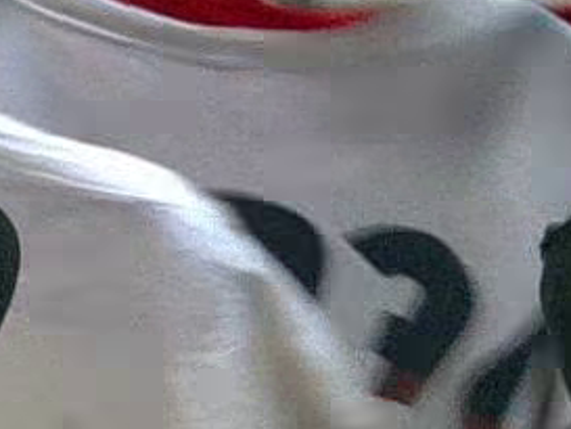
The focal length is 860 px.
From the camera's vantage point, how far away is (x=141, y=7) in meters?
0.304

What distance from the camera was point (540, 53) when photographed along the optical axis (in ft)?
0.877

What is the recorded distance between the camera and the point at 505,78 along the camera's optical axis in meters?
0.274

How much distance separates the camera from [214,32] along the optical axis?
293mm

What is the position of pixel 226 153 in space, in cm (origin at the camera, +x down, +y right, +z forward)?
(-2.3, -2.2, 32.1)

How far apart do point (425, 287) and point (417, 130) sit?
0.069m

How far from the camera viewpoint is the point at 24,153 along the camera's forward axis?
0.193 metres

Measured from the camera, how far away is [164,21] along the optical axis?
0.969ft

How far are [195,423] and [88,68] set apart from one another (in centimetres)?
14.7

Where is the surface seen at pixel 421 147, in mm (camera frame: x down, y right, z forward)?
(-23, 46, 296)

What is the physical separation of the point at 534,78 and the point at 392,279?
0.098 meters

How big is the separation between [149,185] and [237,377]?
0.199 feet

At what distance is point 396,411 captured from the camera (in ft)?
1.246

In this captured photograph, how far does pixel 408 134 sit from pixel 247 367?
11.2cm

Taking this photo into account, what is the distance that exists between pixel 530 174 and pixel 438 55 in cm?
5.2

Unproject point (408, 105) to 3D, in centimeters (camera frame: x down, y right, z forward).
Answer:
(-3.6, 4.1, 28.8)

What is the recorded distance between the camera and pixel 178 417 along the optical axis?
0.771ft

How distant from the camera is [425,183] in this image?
304mm
